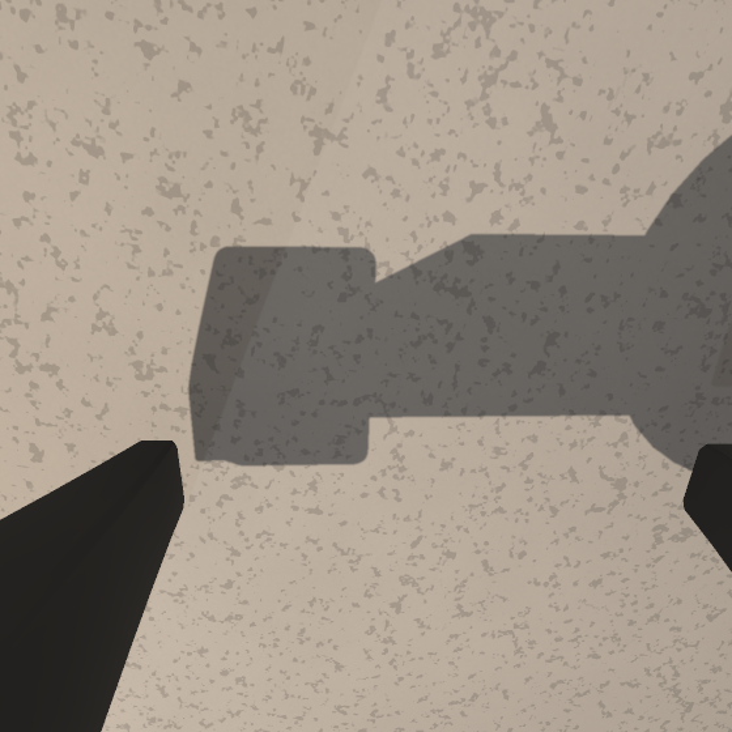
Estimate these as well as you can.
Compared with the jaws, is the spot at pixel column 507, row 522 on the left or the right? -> right
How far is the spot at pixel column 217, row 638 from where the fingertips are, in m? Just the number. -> 0.080
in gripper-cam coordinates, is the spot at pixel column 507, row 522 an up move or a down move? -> down
